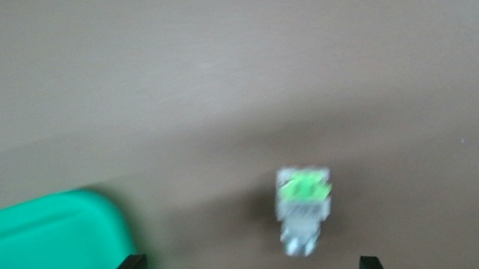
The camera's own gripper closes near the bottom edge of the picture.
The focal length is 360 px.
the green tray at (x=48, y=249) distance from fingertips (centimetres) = 22.1
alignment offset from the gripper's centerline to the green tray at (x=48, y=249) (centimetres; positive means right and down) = [-17.7, 4.8]
